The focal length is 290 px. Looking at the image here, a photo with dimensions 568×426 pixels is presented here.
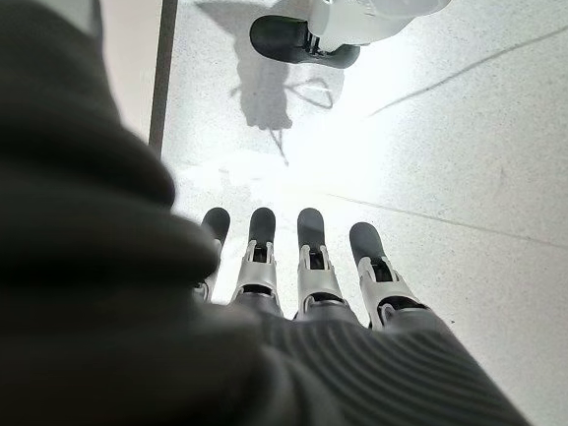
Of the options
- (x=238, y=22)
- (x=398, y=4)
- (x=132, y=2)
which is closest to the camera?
(x=398, y=4)

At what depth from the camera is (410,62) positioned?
1.694 ft

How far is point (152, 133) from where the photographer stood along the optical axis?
0.498 meters

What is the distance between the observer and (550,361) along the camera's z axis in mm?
622

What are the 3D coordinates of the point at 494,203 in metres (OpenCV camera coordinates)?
(0.375, -0.018, 0.560)

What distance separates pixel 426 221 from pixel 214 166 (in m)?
0.415

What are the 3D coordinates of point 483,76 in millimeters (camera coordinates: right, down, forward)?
(331, -229, 517)

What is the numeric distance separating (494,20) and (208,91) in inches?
19.24

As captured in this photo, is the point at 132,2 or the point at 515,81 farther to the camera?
the point at 515,81

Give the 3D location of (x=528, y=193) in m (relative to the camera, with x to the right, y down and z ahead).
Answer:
(0.427, -0.035, 0.552)

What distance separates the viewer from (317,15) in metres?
0.327

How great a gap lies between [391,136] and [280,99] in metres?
0.210

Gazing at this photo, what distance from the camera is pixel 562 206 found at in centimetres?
55.3

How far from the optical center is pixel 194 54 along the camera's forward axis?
51.1 cm

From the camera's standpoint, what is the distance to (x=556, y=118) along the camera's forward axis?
523 millimetres

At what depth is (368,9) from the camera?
10.97 inches

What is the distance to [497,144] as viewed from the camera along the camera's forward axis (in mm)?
538

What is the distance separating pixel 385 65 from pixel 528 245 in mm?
417

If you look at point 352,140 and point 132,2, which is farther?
point 352,140

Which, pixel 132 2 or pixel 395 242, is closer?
pixel 132 2

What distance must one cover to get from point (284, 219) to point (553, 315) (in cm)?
54.6

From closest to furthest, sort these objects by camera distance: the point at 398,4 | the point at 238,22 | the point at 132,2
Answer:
the point at 398,4 < the point at 132,2 < the point at 238,22

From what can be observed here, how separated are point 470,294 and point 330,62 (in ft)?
1.667
